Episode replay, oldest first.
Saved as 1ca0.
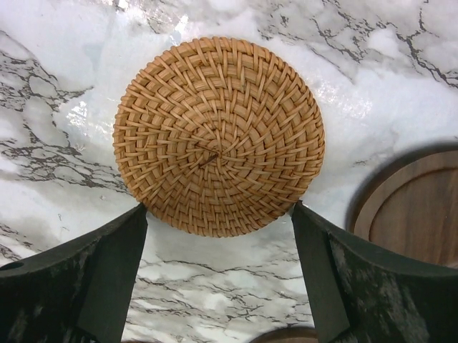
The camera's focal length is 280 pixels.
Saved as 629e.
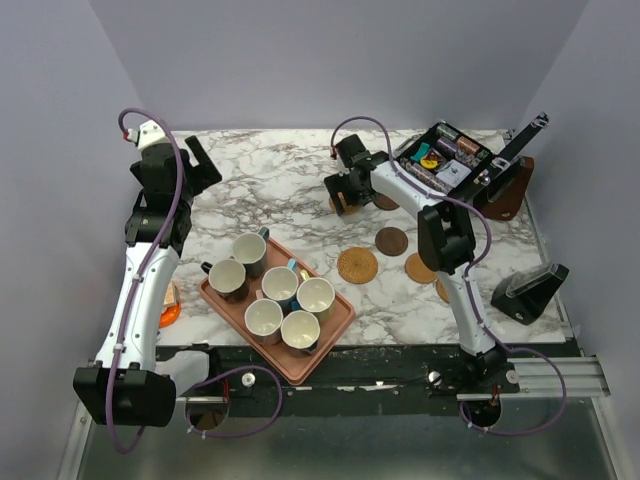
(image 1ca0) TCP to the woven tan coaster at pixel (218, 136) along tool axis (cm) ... 1.6
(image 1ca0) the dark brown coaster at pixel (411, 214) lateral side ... right
